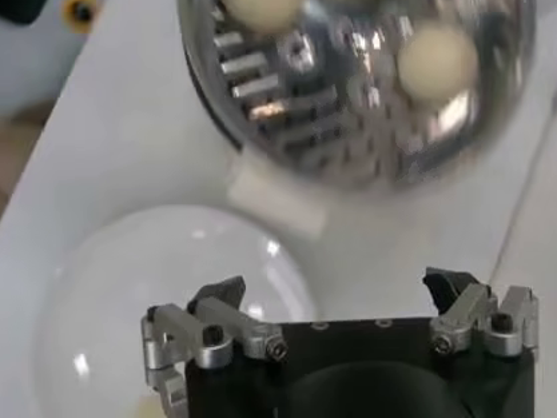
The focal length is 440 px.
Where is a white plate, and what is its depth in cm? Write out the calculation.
Location: (171, 250)
Endpoints: (35, 366), (274, 239)
Size in the image = sqrt((274 - 35)^2 + (366 - 239)^2) = 271 px
True size: about 29.2 cm
Distance from the camera = focal length * true size / size in the image = 440 * 29.2 / 271 = 47.4 cm
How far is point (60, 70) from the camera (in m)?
0.965
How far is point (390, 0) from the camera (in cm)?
42.5
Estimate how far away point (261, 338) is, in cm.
14.6
